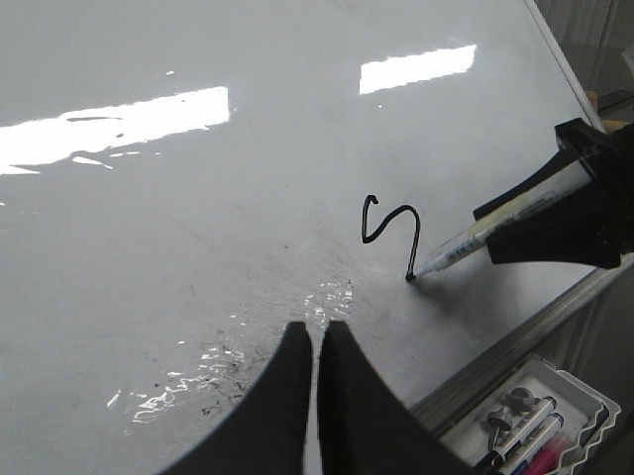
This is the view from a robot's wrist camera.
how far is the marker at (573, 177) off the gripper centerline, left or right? 15.4cm to the right
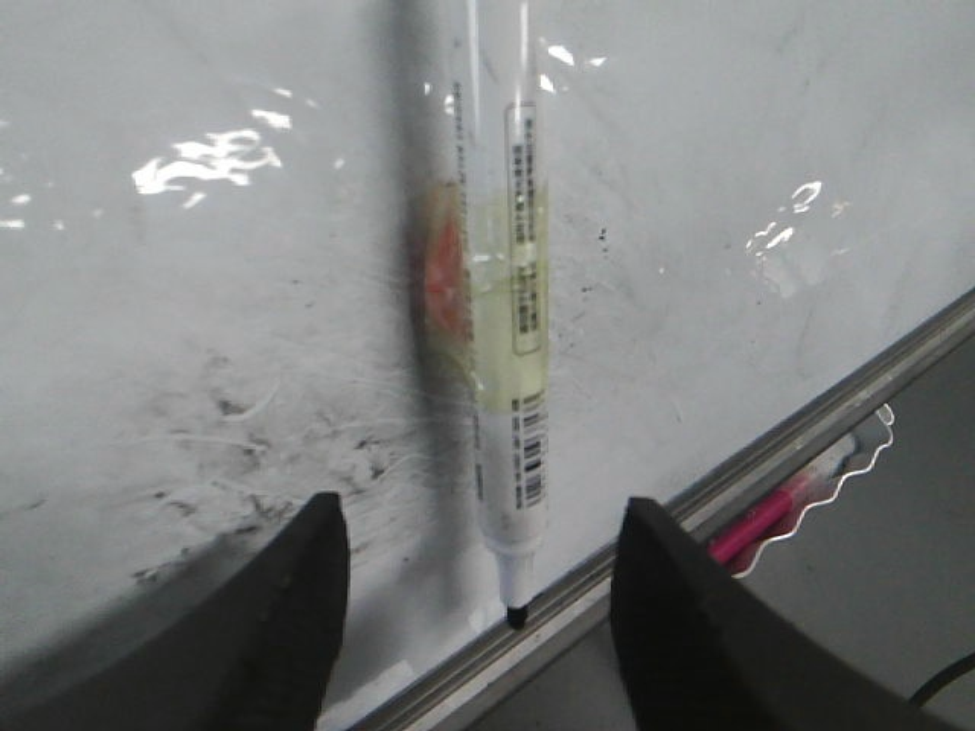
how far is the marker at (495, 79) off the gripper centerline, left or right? 0.2cm to the right
